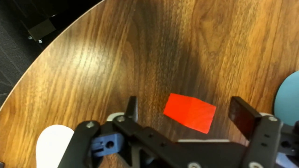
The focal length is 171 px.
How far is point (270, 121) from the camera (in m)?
0.112
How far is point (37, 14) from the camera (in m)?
1.037
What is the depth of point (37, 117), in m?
0.185
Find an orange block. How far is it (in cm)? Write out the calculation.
Location: (189, 113)
Edge pixels: (184, 125), (194, 97)
Span in the image = √((194 - 184)² + (125 - 97)²) = 30 px
Real span ≈ 2.9 cm
Depth = focal length · real span / span in the image = 171 · 2.9 / 30 = 16.5 cm
